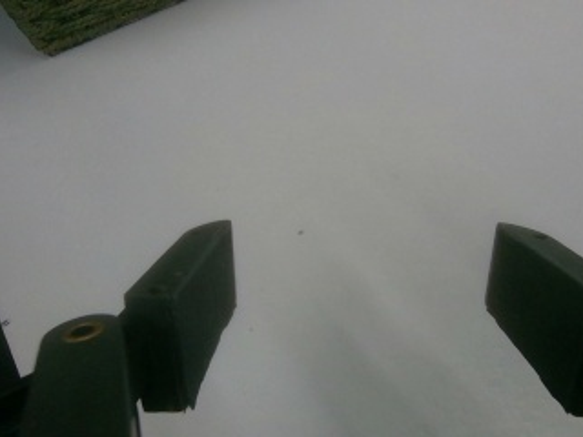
(1) What is the true 3D distance from the basket seen at column 77, row 24 to point column 183, row 181? Answer in a sentence.
Solution: They're about 173 millimetres apart.
(2) please estimate depth for the basket seen at column 77, row 24
Answer in a sentence.
Solution: I'd estimate 305 millimetres.
(3) What is the distance between point column 509, row 132 and point column 152, row 39, measured point to point? Answer in a sentence.
Solution: I'd say 268 millimetres.
(4) What's the range from the camera to point column 551, row 170? Tell me briefly.
Solution: Roughly 209 millimetres.
